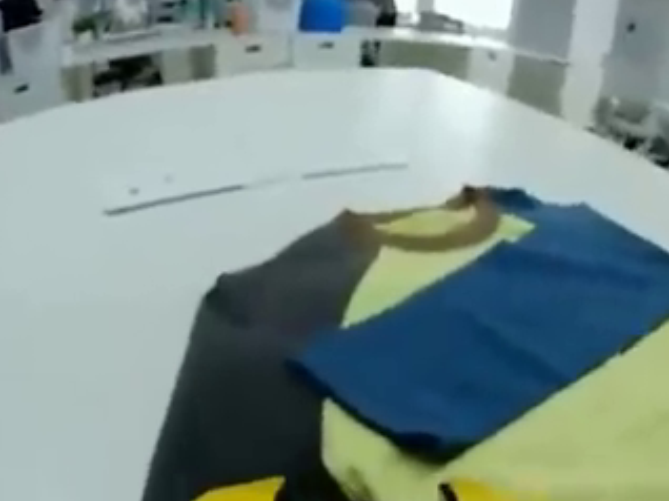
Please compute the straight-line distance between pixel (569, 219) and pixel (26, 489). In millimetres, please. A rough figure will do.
About 415 millimeters apart.
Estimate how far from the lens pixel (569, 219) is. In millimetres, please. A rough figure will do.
The camera is 347 millimeters from pixel (569, 219).
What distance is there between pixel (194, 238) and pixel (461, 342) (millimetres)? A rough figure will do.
199 millimeters or so.
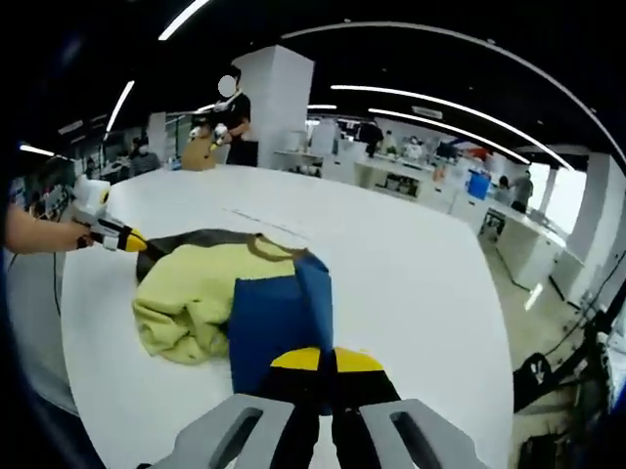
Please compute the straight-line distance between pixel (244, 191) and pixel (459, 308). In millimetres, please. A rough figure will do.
About 770 millimeters apart.
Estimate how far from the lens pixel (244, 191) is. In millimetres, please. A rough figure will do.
The camera is 739 millimeters from pixel (244, 191).
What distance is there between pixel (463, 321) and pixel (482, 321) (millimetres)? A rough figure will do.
44 millimeters or so.
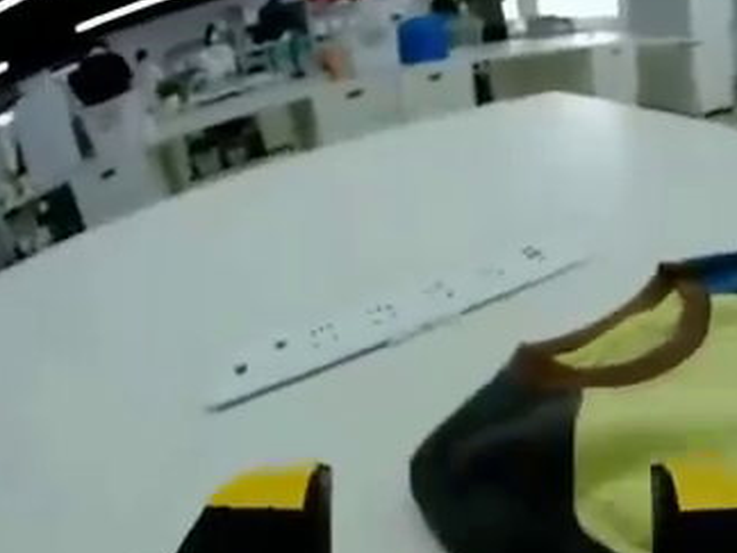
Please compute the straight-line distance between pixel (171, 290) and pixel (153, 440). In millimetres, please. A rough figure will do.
About 221 millimeters apart.
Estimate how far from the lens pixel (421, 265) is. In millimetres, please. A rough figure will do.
The camera is 389 millimeters from pixel (421, 265).
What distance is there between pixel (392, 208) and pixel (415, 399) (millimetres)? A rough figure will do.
294 millimeters or so.
